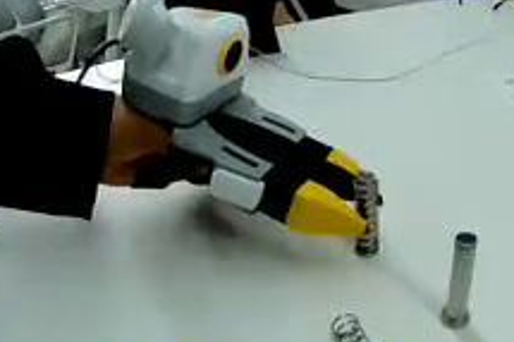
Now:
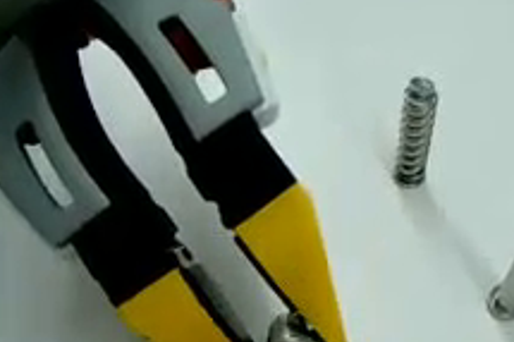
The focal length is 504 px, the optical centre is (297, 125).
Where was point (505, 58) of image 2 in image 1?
[432, 161]
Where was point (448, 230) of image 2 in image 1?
[403, 281]
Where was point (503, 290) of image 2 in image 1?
[450, 307]
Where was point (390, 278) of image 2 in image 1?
[365, 317]
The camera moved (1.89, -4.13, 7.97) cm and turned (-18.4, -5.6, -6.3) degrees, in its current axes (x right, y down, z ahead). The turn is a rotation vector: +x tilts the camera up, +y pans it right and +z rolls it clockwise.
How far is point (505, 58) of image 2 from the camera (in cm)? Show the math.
Same point in image 1: (432, 161)
Lens distortion: too large to triangulate
Depth by eye: about 32.1 cm
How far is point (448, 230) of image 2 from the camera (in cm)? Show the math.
Same point in image 1: (403, 281)
Lens distortion: too large to triangulate
Depth by eye: about 22.1 cm
